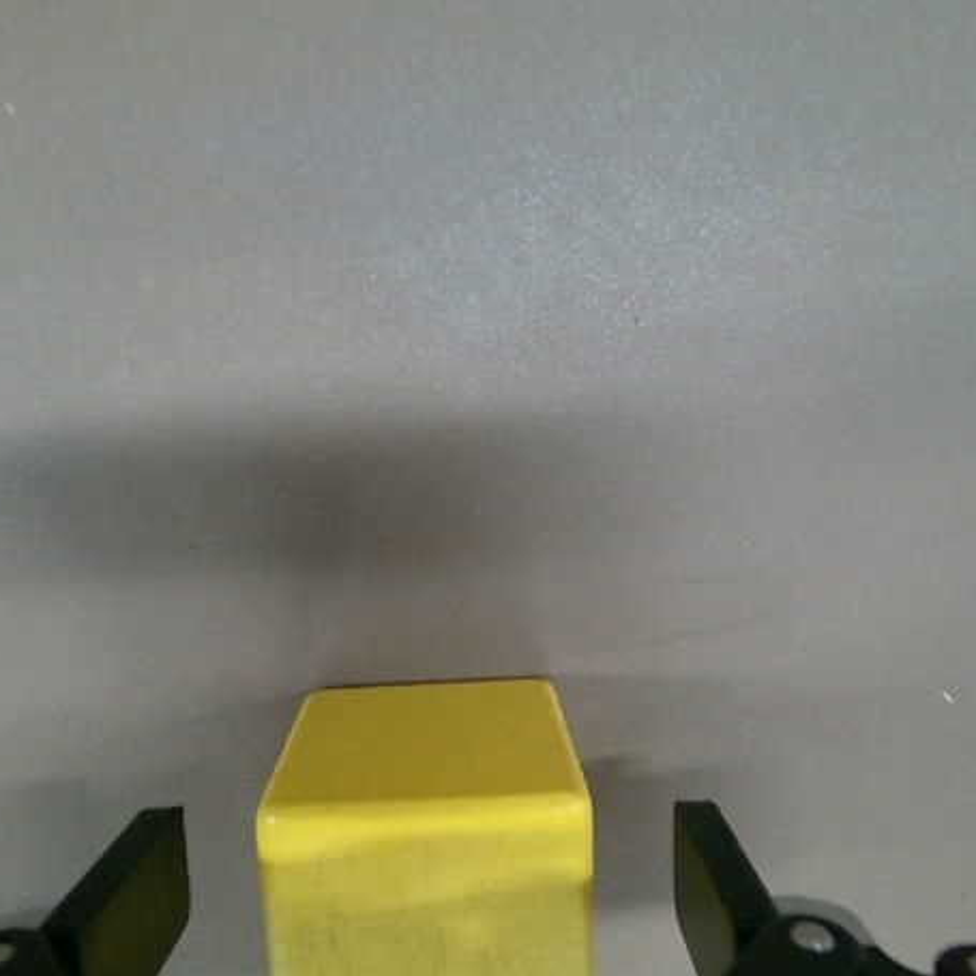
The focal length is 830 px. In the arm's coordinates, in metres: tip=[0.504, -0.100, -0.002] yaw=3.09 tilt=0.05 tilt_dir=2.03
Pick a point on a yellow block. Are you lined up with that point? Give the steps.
Yellow block: pixel (425, 835)
Spot straight below the gripper: (431, 820)
Gap right in the image ≈ 0.001 m
Gap up in the image ≈ 0.021 m
Image right, in the arm's axes = (cos(yaw), sin(yaw)) = (cos(3.09), sin(3.09)) = (-0.999, 0.052)
Image up, in the arm's axes = (-sin(yaw), cos(yaw)) = (-0.052, -0.999)
Move = gap right × image right + gap up × image up = 0.001 × (-0.999, 0.052) + 0.021 × (-0.052, -0.999) = (-0.002, -0.021) m
Goal = tip + move = (0.504, -0.100) + (-0.002, -0.021) = (0.502, -0.121) m
Distance to move = √((-0.002)² + (-0.021)²) = 0.021 m
Lined up (within 0.02 m)? 0.021 ≥ 0.02, so no
